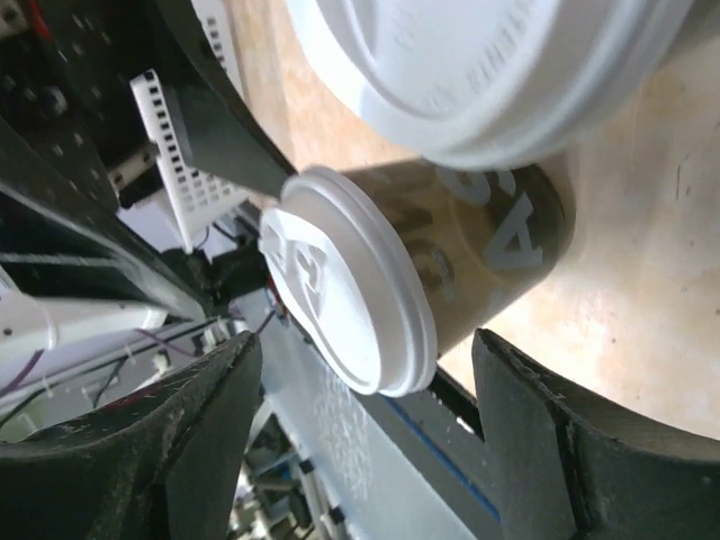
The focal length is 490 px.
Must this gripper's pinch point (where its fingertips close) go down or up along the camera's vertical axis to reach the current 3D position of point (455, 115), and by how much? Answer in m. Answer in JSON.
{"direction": "up", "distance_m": 0.048}

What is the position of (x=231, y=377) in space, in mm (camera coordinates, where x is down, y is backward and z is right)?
(25, -114, -30)

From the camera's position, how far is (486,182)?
18.1 centimetres

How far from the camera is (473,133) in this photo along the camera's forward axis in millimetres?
82

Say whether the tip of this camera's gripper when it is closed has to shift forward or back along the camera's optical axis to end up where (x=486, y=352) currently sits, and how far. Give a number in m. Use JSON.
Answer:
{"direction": "back", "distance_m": 0.022}

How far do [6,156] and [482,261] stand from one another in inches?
6.26

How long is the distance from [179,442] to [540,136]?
0.081 m

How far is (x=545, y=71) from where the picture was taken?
0.223 ft

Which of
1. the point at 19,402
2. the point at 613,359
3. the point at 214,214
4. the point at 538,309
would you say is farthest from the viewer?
the point at 19,402

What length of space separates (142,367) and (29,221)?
0.866m

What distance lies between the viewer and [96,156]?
0.214 meters

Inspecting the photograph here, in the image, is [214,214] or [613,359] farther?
[214,214]

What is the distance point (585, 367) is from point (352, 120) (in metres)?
0.210

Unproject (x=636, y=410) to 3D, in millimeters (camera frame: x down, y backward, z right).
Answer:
(61, -204, 120)

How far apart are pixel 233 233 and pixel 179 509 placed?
0.650m

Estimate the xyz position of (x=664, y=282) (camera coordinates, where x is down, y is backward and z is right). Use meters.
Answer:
(0.005, -0.172, 0.111)

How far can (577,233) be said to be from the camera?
0.649 feet

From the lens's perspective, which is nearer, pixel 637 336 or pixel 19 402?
pixel 637 336

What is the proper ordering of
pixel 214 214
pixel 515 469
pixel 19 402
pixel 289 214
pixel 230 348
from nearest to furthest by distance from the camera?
pixel 515 469 < pixel 230 348 < pixel 289 214 < pixel 214 214 < pixel 19 402

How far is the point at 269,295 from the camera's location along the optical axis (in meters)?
0.718

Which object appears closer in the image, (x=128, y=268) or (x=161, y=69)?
(x=128, y=268)

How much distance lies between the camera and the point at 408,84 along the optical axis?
0.093m

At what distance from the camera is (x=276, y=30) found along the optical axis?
380mm

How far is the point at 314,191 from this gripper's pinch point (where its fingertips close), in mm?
50

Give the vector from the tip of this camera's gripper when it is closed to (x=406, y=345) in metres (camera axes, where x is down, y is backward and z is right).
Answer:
(0.002, -0.002, 0.012)

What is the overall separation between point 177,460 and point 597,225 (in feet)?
0.559

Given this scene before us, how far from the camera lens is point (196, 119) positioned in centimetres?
23.2
